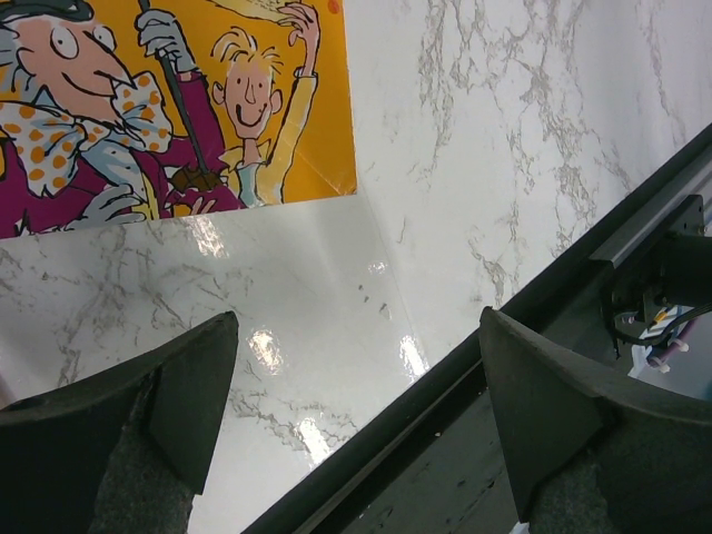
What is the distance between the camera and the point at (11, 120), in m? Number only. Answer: 0.112
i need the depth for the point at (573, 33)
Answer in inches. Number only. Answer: 11.2
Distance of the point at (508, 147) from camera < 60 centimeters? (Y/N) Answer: Y
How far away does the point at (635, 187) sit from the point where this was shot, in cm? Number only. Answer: 36.4
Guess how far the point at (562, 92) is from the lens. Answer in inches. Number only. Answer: 11.2
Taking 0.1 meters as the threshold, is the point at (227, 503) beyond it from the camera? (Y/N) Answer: Y
